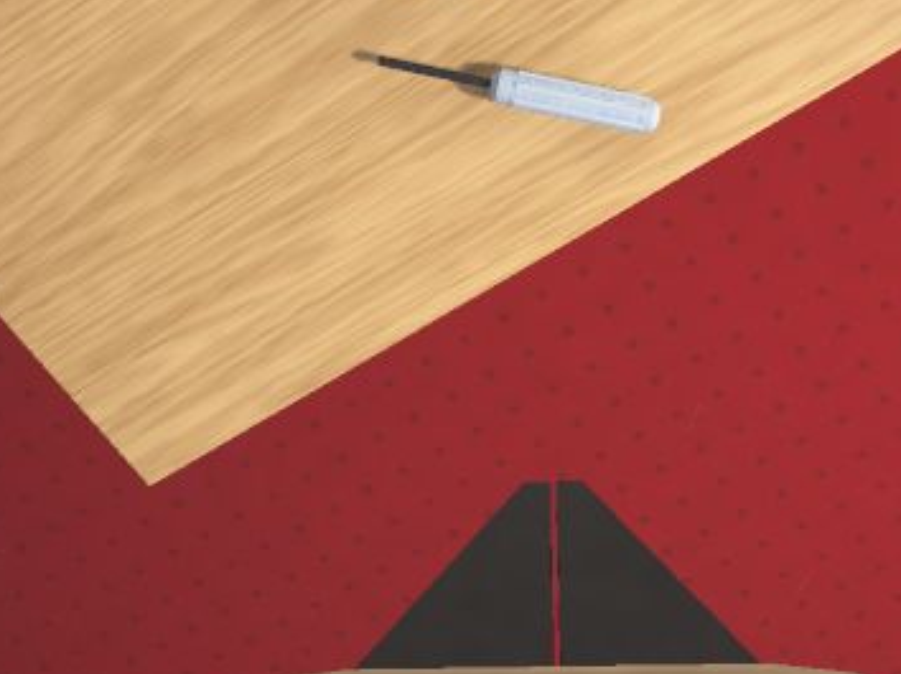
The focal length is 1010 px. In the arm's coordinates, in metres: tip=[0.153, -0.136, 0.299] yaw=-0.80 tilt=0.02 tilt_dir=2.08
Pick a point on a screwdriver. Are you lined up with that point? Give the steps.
Screwdriver: at (553, 95)
Where the gripper would land: (558, 115)
Offset right in the picture ≈ -0.002 m
Offset up in the picture ≈ 0.011 m
Picture right, in the arm's axes = (cos(yaw), sin(yaw)) = (cos(-0.80), sin(-0.80)) = (0.697, -0.717)
Picture up, in the arm's axes = (-sin(yaw), cos(yaw)) = (0.717, 0.697)
Move = offset right × picture right + offset up × picture up = -0.002 × (0.697, -0.717) + 0.011 × (0.717, 0.697) = (0.006, 0.009) m
New position = tip + move = (0.153, -0.136) + (0.006, 0.009) = (0.159, -0.127) m
Distance to move = √(0.006² + 0.009²) = 0.011 m
Lined up (within 0.02 m)? 0.011 < 0.02, so yes
